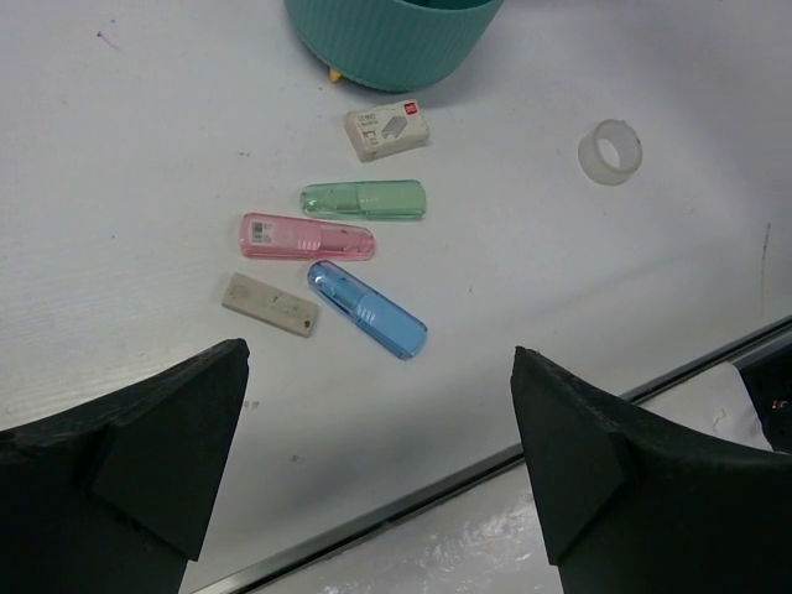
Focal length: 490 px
(1) Would the gripper still be short of the white eraser at x=387, y=130 after advancing 6.8 inches in the direction it points?
A) No B) Yes
Solution: B)
